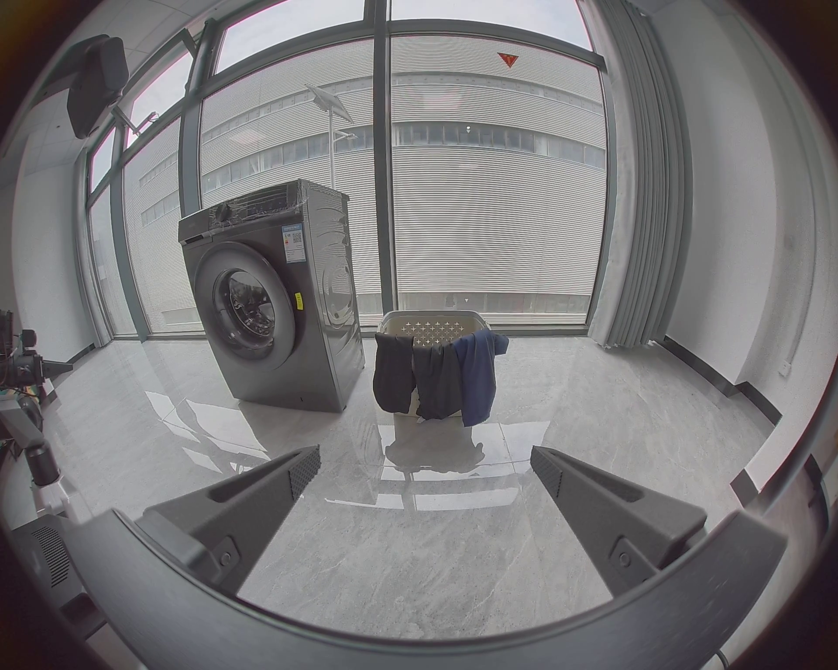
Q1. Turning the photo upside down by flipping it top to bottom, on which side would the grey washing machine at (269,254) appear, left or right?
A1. Left.

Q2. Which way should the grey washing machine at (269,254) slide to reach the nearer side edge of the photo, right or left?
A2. Left.

